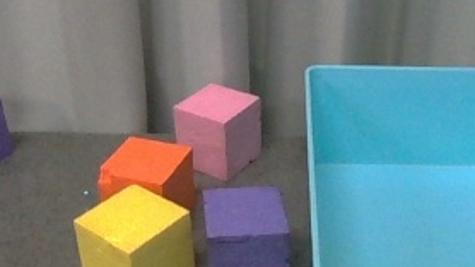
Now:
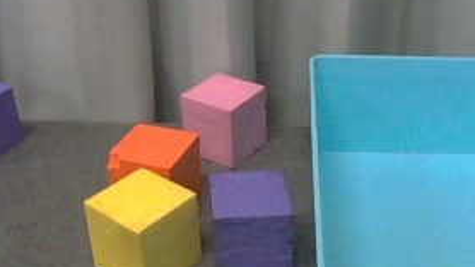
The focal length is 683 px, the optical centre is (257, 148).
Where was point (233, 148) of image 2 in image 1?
[227, 160]
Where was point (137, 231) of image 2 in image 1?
[128, 252]
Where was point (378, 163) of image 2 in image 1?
[375, 175]
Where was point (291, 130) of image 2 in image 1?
[286, 141]
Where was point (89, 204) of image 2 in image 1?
[80, 223]
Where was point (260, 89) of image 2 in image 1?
[255, 100]
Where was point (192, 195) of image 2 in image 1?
[185, 213]
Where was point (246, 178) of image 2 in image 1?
[241, 195]
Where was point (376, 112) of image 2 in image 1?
[373, 122]
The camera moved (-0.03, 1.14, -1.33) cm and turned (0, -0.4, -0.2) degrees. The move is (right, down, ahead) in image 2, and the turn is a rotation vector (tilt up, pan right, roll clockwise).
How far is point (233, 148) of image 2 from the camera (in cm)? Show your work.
Same point in image 1: (227, 160)
Lens distortion: small
Without the rotation = (227, 160) rotated by (0, 0.4, 0.2) degrees = (232, 160)
Shift in y = 160 - 148 = 12 px
Pixels from centre = 160 - 148 = 12 px
Depth = (focal length * move down - pixels from centre * move ahead) / shift = (683 * 1.14 - 12 * (-1.33)) / 12 = (778.62 - (-15.96)) / 12 = 794.58 / 12 = 66.2 cm
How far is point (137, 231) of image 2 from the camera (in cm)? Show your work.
Same point in image 1: (128, 252)
Lens distortion: small
Without the rotation = (128, 252) rotated by (0, 0.4, 0.2) degrees = (133, 251)
Shift in y = 251 - 231 = 20 px
Pixels from centre = 251 - 148 = 103 px
Depth = (focal length * move down - pixels from centre * move ahead) / shift = (683 * 1.14 - 103 * (-1.33)) / 20 = (778.62 - (-136.99)) / 20 = 915.61 / 20 = 45.8 cm
